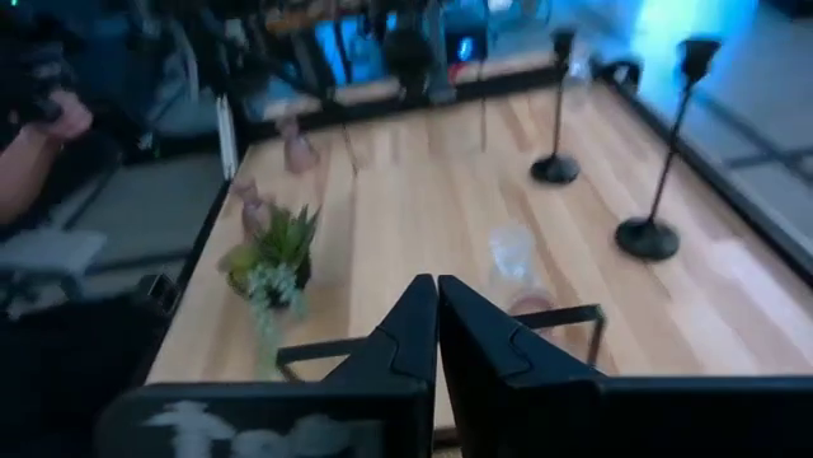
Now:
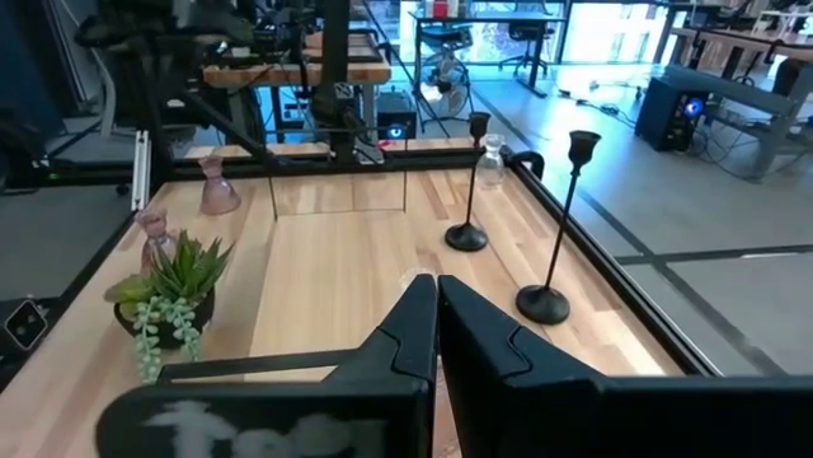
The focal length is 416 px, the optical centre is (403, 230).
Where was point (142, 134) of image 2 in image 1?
[222, 99]
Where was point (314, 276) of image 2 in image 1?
[400, 230]
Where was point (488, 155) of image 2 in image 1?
[574, 73]
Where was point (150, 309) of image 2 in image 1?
[257, 275]
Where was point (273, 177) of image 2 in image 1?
[347, 124]
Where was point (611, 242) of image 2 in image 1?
[724, 144]
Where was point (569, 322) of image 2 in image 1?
[680, 257]
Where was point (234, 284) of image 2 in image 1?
[326, 242]
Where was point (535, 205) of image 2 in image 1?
[633, 122]
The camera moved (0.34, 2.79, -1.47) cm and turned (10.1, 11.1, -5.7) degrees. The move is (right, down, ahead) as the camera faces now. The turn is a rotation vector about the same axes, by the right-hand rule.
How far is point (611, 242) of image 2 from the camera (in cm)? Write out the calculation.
Same point in image 1: (724, 144)
Lens distortion: small
With the camera's turn undone = (724, 144) rotated by (-10.1, -11.1, 5.7) degrees = (610, 248)
Shift in y = 248 - 242 = 6 px, too small to triangulate
Depth by eye: about 219.1 cm
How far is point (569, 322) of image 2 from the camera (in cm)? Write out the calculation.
Same point in image 1: (680, 257)
Lens distortion: small
With the camera's turn undone = (680, 257) rotated by (-10.1, -11.1, 5.7) degrees = (575, 348)
Shift in y = 348 - 322 = 26 px
Pixels from centre = 348 - 230 = 118 px
Depth = (focal length * move down - pixels from centre * move ahead) / shift = (416 * 2.79 - 118 * (-1.47)) / 26 = (1160.64 - (-173.46)) / 26 = 1334.1 / 26 = 51.3 cm
